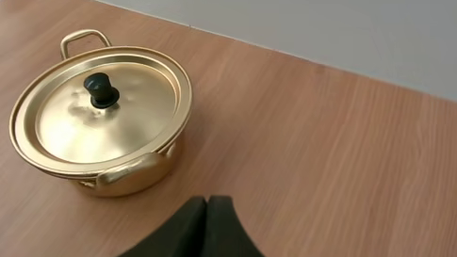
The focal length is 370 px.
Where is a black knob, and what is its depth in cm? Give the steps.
Location: (105, 95)
Endpoints: (93, 75), (109, 106)
Span in pixels = √((109 − 93)² + (106 − 75)²) = 35 px
Physical span ≈ 3.2 cm
Distance = focal length × physical span ÷ span in pixels = 370 × 3.2 ÷ 35 = 33.8 cm
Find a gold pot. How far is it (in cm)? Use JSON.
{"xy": [99, 122], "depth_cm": 33.3}
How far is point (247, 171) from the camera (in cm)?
38.3
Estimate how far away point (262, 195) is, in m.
0.363
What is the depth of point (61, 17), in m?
0.582
